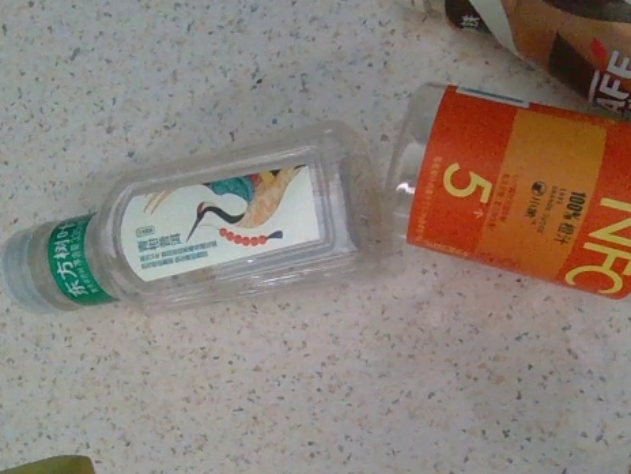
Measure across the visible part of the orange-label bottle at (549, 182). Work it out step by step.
True size: about 5.2 cm
Edges: (525, 273), (568, 112)
Size in pixels = sqrt((568 - 525)^2 + (273 - 112)^2) = 167 px
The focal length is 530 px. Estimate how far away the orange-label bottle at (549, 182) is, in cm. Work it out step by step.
Depth = focal length * true size / size in pixels = 530 * 5.2 / 167 = 16.5 cm
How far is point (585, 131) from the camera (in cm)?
16.3
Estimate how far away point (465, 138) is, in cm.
16.5
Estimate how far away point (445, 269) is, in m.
0.227
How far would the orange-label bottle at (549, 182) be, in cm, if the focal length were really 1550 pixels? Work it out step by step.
Depth = focal length * true size / size in pixels = 1550 * 5.2 / 167 = 48.3 cm
